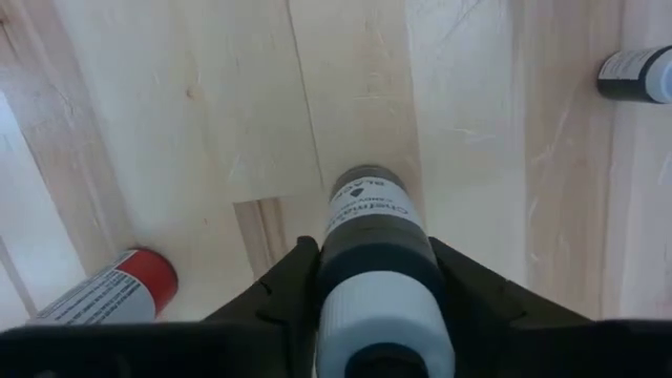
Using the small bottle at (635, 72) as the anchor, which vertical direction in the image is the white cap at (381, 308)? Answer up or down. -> down
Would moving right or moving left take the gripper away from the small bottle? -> left
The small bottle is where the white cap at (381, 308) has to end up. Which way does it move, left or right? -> right
